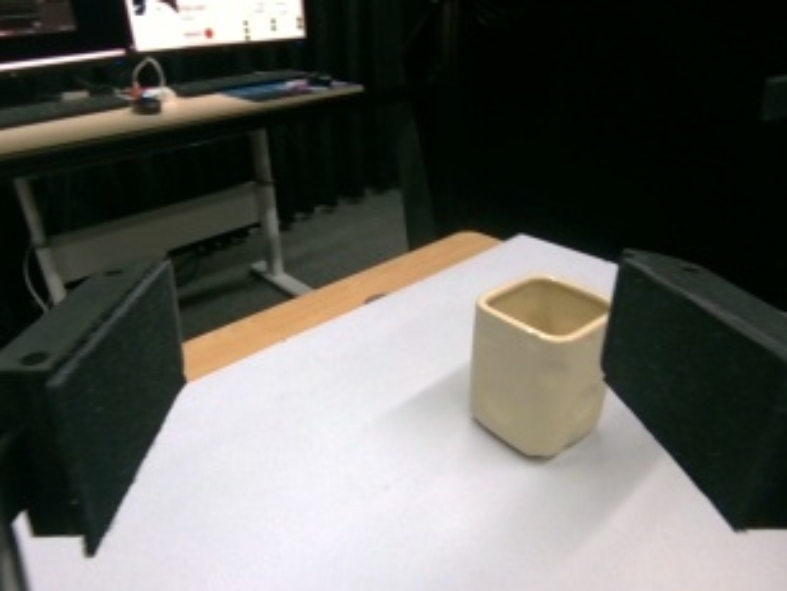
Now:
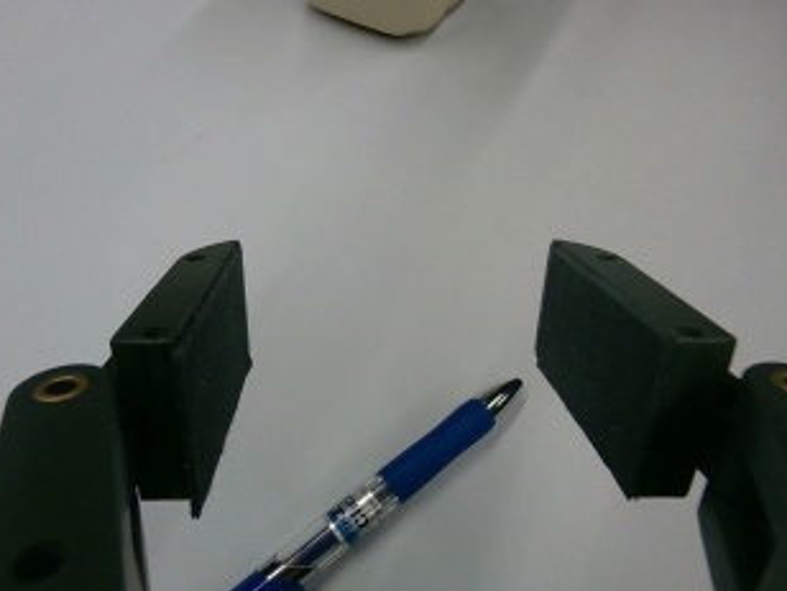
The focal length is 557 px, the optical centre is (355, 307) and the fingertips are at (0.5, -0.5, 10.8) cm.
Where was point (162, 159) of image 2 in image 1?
[358, 496]
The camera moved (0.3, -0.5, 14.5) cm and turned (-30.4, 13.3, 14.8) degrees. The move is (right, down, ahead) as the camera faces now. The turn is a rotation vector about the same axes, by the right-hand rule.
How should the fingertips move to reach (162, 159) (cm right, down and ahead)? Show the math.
Same point in image 1: (358, 496)
Lens distortion: small
Corrected for the turn = (358, 496) rotated by (30.4, -13.3, -14.8) degrees = (236, 205)
Shift in x = 236 − 162 = 74 px
Pixels from centre = 236 − 355 = -119 px
Depth = (focal length × move right − pixels from centre × move ahead) / shift = (557 × 0.3 − (-119) × 14.5) / 74 = (167.1 − (-1725.5)) / 74 = 1892.6 / 74 = 25.6 cm
Right of the camera = (x − centre x) × depth / focal length = (162 − 355) × 25.6 / 557 = -8.9 cm
Down from the camera = (y − centre y) × depth / focal length = (159 − 307) × 25.6 / 557 = -6.8 cm
Offset = (right, down, depth) − fingertips = (-8.9, -6.8, 25.6) − (0.5, -0.5, 10.8) = (-9.4, -6.3, 14.8) cm
Between the fingers? no
